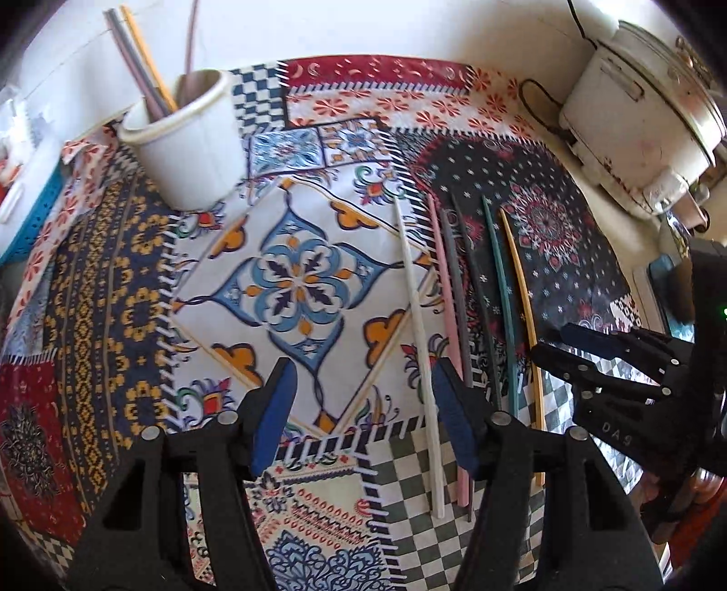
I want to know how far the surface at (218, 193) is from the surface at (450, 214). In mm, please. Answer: ~192 millimeters
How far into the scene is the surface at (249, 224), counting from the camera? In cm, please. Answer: The depth is 19.3 centimeters.
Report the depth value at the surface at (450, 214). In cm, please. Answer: The camera is 21.9 centimeters from the surface at (450, 214).
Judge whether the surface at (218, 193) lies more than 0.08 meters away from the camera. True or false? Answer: True
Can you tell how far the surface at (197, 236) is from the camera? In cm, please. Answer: I'd estimate 18.7 centimeters.
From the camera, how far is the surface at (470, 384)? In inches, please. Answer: Close to 6.5 inches.
